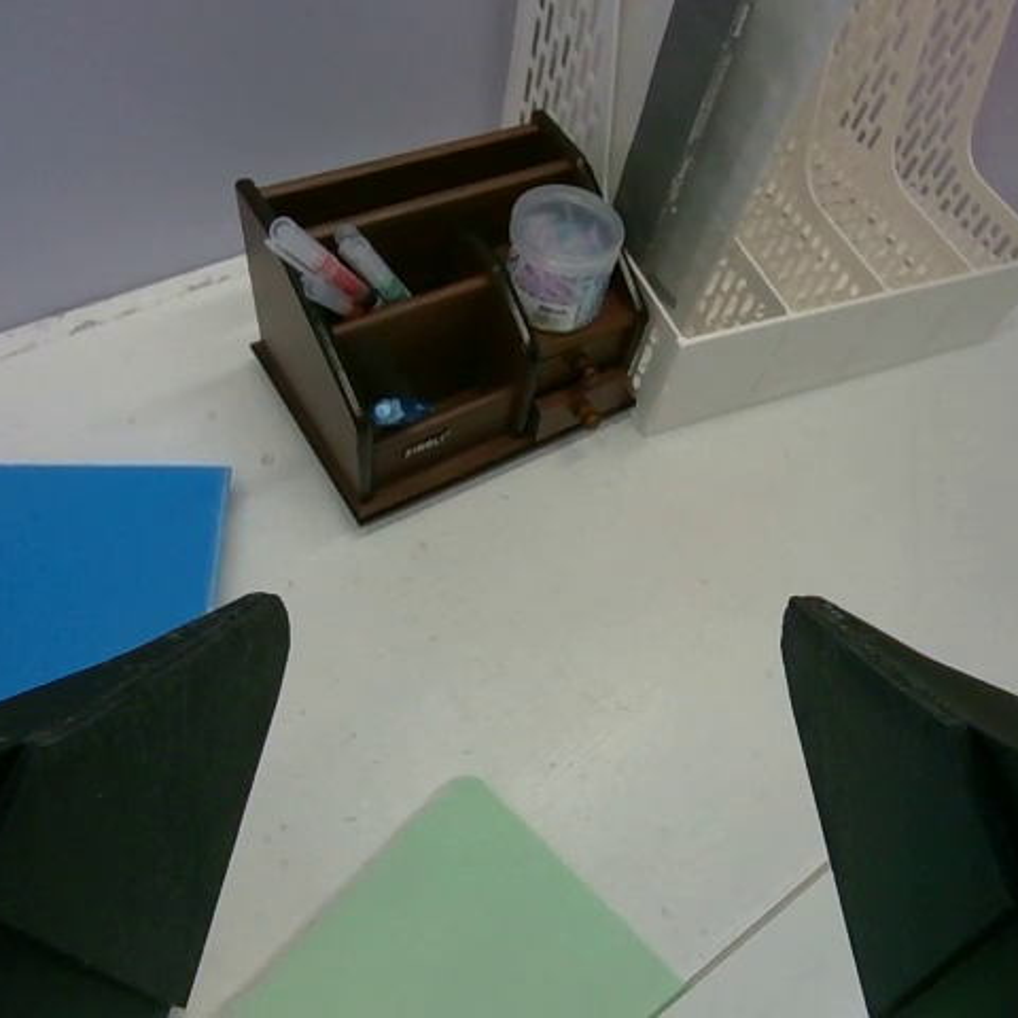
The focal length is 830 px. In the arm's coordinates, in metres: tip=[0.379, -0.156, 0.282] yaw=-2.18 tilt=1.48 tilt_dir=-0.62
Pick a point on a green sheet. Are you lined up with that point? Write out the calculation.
Green sheet: at (463, 923)
Going straight down, the gripper lands at: (447, 892)
Error right in the picture ≈ 0.008 m
Error up in the picture ≈ -0.014 m
Picture right, in the arm's axes = (cos(yaw), sin(yaw)) = (cos(-2.18), sin(-2.18)) = (-0.572, -0.820)
Picture up, in the arm's axes = (-sin(yaw), cos(yaw)) = (0.820, -0.572)
Move = error right × picture right + error up × picture up = 0.008 × (-0.572, -0.820) + (-0.014) × (0.820, -0.572) = (-0.016, 0.001) m
Target = tip + move = (0.379, -0.156) + (-0.016, 0.001) = (0.363, -0.155) m
Distance to move = √((-0.016)² + 0.001²) = 0.016 m
Lined up (within 0.02 m)? 0.016 < 0.02, so yes
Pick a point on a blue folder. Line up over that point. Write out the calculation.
Blue folder: at (24, 573)
Going straight down, the gripper lands at: (447, 892)
Error right in the picture ≈ -0.223 m
Error up in the picture ≈ 0.137 m
Picture right, in the arm's axes = (cos(yaw), sin(yaw)) = (cos(-2.18), sin(-2.18)) = (-0.572, -0.820)
Picture up, in the arm's axes = (-sin(yaw), cos(yaw)) = (0.820, -0.572)
Move = error right × picture right + error up × picture up = -0.223 × (-0.572, -0.820) + 0.137 × (0.820, -0.572) = (0.240, 0.104) m
Target = tip + move = (0.379, -0.156) + (0.240, 0.104) = (0.619, -0.052) m
Distance to move = √(0.240² + 0.104²) = 0.262 m
Already lined up (within 0.02 m)? 0.262 ≥ 0.02, so no
